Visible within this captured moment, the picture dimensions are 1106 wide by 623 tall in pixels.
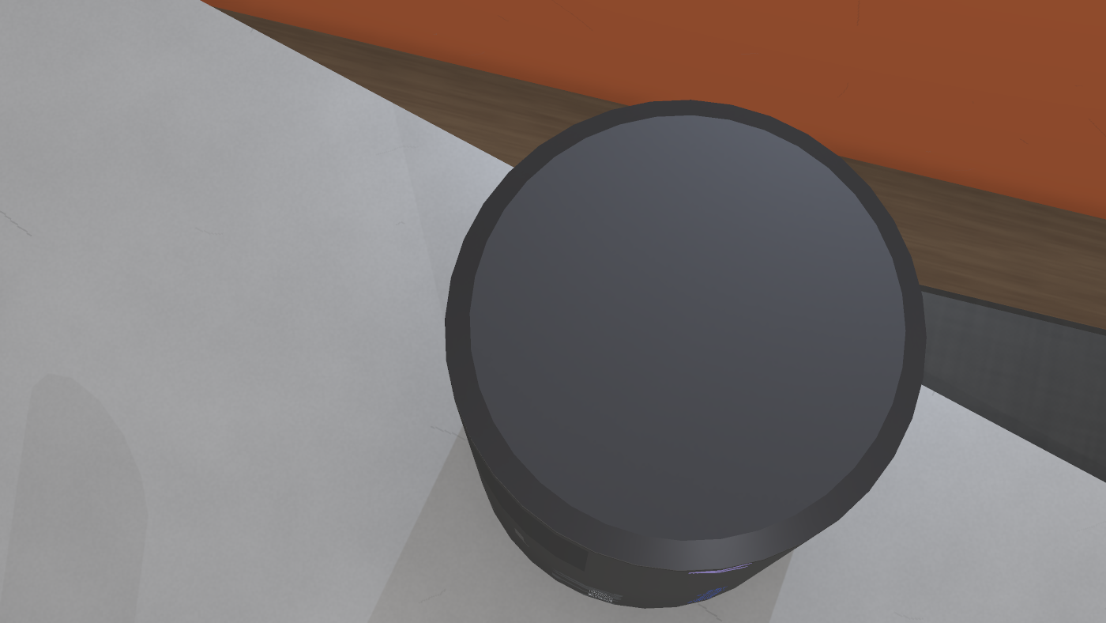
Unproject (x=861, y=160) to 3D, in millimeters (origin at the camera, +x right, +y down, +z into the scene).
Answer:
(224, -109, 1234)

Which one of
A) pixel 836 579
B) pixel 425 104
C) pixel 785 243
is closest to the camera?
pixel 785 243

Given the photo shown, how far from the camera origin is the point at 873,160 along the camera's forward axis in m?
1.226

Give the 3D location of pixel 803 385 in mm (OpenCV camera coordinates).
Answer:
(38, 11, 255)

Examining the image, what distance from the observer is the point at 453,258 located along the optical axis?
14.70 inches

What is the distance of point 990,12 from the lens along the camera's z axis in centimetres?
95.5

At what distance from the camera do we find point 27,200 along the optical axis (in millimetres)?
377

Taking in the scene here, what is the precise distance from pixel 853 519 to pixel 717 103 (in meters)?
0.125

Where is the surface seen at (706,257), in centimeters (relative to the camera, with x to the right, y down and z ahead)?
(2.3, -0.8, 26.0)

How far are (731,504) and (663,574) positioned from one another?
0.019m

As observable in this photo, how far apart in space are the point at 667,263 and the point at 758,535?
0.142 feet

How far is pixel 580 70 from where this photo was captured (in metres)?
1.201

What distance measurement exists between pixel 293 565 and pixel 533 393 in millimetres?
123

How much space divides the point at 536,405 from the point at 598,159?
4.0 centimetres

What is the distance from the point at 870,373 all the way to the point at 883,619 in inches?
4.58

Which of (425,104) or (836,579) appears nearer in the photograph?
(836,579)

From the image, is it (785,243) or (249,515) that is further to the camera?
(249,515)

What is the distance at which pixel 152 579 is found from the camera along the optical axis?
1.174 ft

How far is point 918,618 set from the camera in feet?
1.167

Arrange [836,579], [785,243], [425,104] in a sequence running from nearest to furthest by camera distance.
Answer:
1. [785,243]
2. [836,579]
3. [425,104]

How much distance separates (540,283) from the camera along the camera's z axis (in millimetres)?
259

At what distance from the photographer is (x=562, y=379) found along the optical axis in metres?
0.255

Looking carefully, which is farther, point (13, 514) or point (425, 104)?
point (425, 104)
